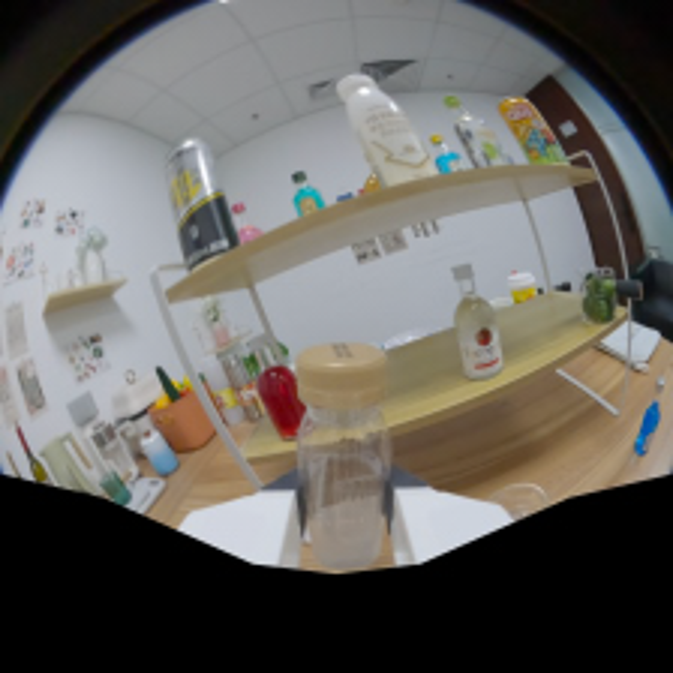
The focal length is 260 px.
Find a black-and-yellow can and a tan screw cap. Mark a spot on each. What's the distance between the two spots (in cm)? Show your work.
Black-and-yellow can: pixel (202, 202), depth ≈ 18.1 cm
Tan screw cap: pixel (341, 371), depth ≈ 8.3 cm
Difference across the image ≈ 17.1 cm
Depth difference = 18.1 − 8.3 = 9.8 cm
Total distance = √(difference across the image² + depth difference²) = √(17.1² + 9.8²) = 19.7 cm
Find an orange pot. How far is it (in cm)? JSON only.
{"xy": [184, 425], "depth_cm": 59.2}
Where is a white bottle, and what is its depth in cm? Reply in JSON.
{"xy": [383, 133], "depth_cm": 16.2}
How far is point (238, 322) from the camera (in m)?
1.818
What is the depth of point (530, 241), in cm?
173.1
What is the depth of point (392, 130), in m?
0.158
